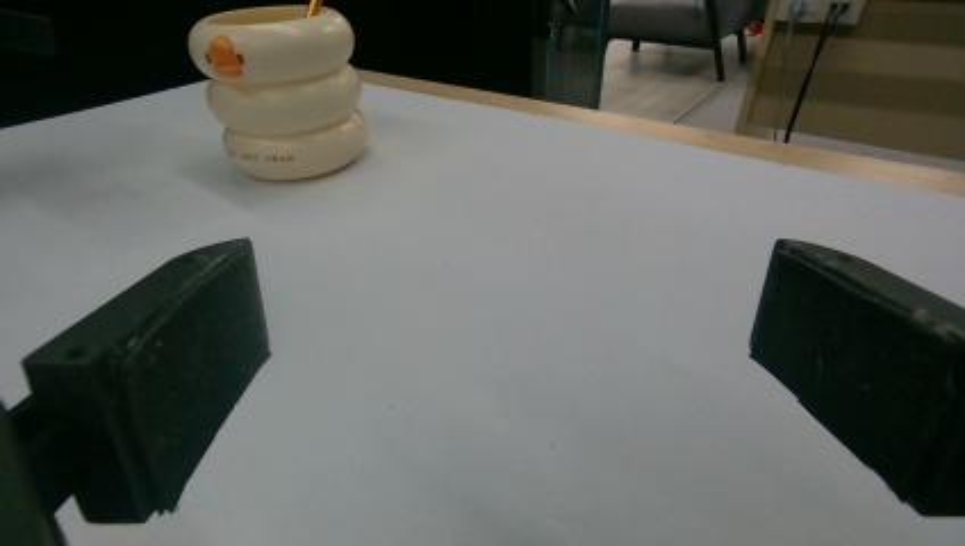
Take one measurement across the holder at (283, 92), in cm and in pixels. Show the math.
Real span ≈ 9.8 cm
Edge pixels: (208, 103), (359, 82)
Span in the image = √((359 − 208)² + (103 − 82)²) = 152 px
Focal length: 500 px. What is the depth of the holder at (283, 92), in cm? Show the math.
Depth = focal length × real span ÷ span in the image = 500 × 9.8 ÷ 152 = 32.2 cm
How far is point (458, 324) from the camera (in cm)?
21.9
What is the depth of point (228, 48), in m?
0.28
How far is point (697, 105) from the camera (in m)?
2.58
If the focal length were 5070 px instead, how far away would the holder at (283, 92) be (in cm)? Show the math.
Depth = focal length × real span ÷ span in the image = 5070 × 9.8 ÷ 152 = 326.9 cm
